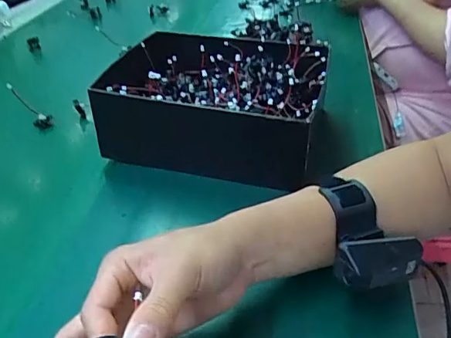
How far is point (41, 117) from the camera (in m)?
0.596
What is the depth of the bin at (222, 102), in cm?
52.6
